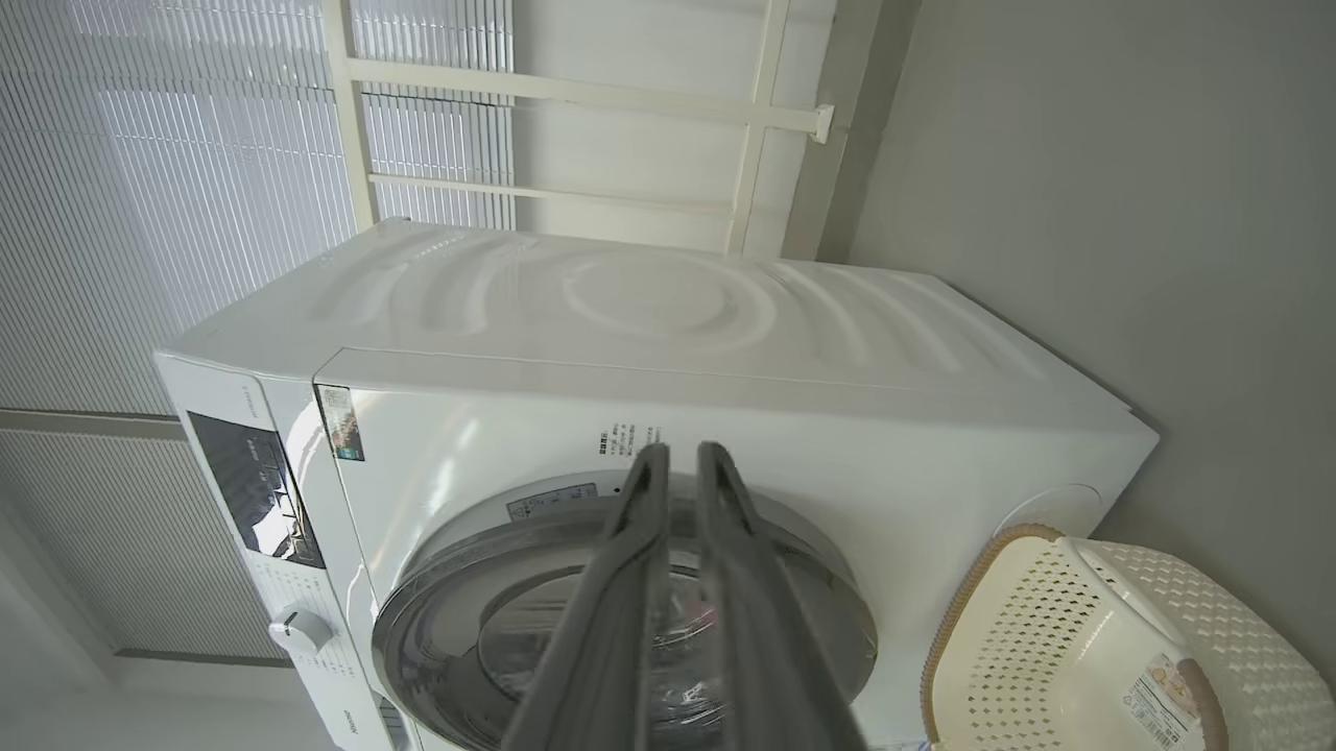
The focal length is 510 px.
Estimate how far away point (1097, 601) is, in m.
0.478
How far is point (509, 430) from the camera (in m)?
0.386
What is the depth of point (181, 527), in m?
1.425
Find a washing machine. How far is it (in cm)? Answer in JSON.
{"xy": [424, 397], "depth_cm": 36.9}
